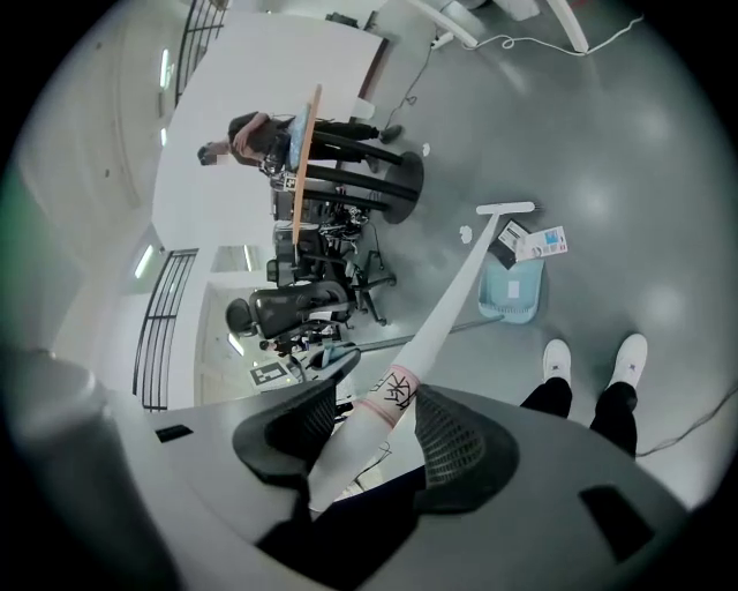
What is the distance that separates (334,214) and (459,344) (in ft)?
6.018

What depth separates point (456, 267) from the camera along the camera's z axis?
869 mm

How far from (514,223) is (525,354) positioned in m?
0.538

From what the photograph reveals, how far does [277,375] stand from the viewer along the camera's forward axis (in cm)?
24.3

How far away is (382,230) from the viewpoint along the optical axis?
155.7 centimetres

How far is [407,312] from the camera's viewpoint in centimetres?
127.3

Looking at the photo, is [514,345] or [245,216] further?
[245,216]

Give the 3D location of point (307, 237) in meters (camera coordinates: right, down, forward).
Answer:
(-0.966, -0.874, 2.369)

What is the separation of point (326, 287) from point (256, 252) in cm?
497.6

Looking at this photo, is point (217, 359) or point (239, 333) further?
point (217, 359)

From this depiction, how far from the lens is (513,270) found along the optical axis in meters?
0.587

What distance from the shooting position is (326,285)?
3.886 feet

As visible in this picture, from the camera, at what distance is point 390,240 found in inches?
56.53

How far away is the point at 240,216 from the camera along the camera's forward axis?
8.929 ft

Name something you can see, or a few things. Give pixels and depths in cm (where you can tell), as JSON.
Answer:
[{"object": "blue-and-white printed card", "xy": [542, 241]}, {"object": "floor", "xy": [645, 209]}, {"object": "dustpan", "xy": [509, 289], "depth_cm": 60.8}, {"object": "broom handle", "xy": [392, 399], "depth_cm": 9.6}]

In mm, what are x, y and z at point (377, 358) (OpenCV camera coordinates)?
(42, 649, 1788)

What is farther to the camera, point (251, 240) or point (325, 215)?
point (251, 240)

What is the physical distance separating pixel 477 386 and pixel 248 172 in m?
3.927
